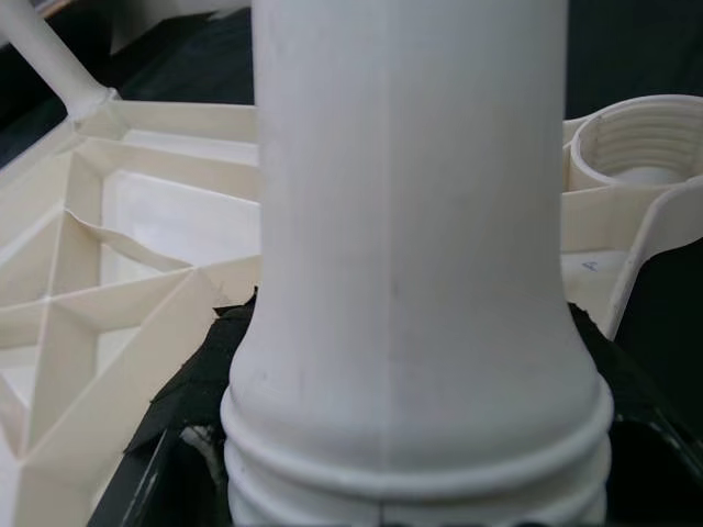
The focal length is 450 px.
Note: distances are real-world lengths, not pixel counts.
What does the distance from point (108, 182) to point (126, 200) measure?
49 mm

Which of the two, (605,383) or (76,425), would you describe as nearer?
(605,383)

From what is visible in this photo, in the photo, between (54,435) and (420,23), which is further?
(54,435)

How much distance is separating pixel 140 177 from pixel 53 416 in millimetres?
209

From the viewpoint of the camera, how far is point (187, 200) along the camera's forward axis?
0.306m

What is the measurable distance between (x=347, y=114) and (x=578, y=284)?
0.469 feet

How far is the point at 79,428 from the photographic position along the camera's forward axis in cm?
18.4

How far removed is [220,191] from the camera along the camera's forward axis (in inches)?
11.64

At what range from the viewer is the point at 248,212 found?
0.894 ft

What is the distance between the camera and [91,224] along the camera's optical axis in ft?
0.972

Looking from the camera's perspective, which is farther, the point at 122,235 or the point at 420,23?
the point at 122,235

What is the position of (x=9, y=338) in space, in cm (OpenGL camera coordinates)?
(-19.9, -4.4, -25.6)

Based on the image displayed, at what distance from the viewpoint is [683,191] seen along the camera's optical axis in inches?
5.83

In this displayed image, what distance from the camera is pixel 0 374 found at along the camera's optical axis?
245 mm

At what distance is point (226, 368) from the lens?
6.9 centimetres

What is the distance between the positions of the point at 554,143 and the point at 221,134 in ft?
1.001

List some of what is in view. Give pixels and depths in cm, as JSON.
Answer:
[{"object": "empty threaded socket", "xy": [640, 142], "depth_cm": 17.6}]

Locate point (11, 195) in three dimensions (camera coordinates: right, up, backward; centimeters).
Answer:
(-30.0, 5.6, -38.9)
